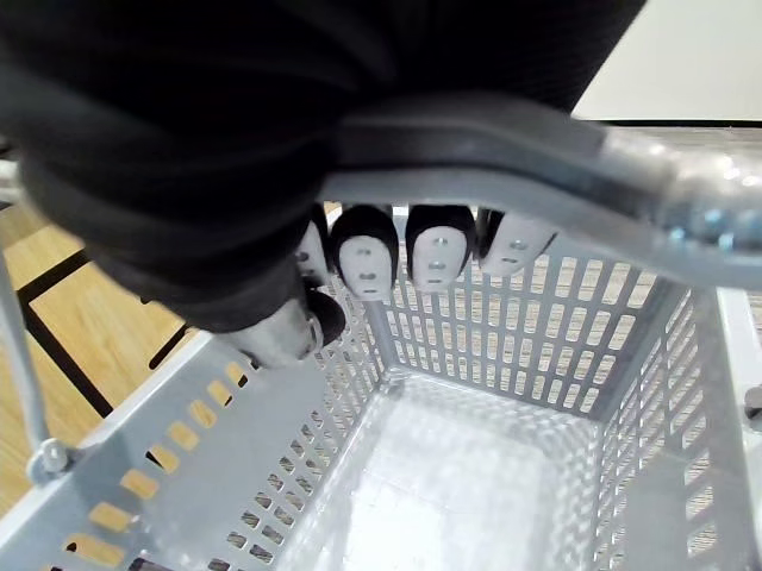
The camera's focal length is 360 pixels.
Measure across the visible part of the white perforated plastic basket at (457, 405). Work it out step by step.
Physical span ≈ 24.5 cm
Edge pixels: (123, 405), (741, 405)
Span in the image = 741 - 123 = 618 px
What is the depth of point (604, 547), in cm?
22.8
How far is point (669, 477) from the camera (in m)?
0.160
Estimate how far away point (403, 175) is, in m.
0.061
